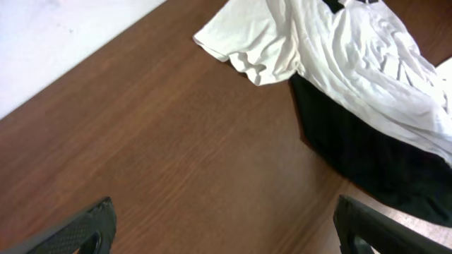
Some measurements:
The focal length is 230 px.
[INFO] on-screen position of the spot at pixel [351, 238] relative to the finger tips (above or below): below
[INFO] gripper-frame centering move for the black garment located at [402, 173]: right: 25 cm; down: 13 cm
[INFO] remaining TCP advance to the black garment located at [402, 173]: 19 cm
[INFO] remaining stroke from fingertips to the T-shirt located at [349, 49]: 32 cm
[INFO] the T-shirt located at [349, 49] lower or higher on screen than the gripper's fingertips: higher
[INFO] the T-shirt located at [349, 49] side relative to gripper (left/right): right
